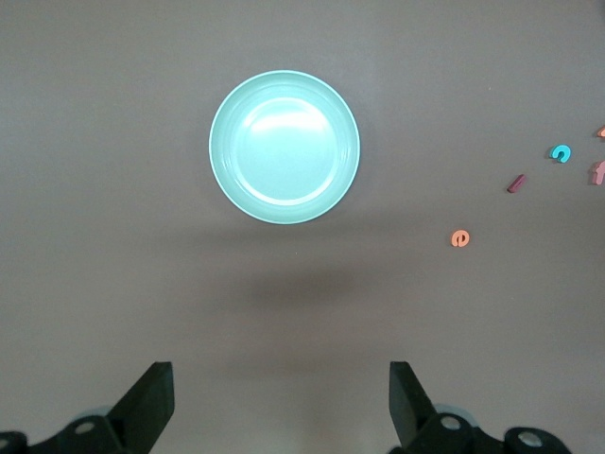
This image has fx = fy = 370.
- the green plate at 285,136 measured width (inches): 7.7
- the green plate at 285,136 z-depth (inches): 19.5
